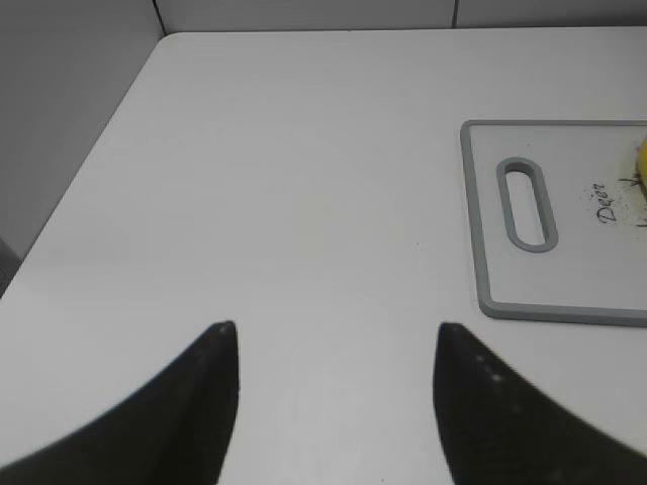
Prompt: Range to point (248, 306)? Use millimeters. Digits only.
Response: 401

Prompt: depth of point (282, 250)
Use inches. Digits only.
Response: 17.2

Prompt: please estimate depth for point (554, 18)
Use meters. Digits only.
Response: 0.636

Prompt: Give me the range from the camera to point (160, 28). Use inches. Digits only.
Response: 27.2

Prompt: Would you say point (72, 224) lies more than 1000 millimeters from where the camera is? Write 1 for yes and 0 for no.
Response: 0

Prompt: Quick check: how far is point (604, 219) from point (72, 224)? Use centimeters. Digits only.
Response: 47.9

